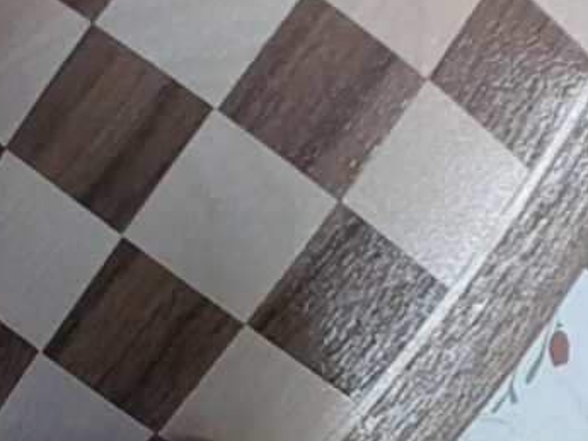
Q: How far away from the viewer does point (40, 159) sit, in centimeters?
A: 11 centimeters
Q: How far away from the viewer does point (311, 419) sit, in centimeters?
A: 12 centimeters
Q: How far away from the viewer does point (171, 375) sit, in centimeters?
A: 11 centimeters
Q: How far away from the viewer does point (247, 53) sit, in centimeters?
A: 11 centimeters
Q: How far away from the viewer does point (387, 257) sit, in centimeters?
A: 12 centimeters
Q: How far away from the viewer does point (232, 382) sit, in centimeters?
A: 11 centimeters
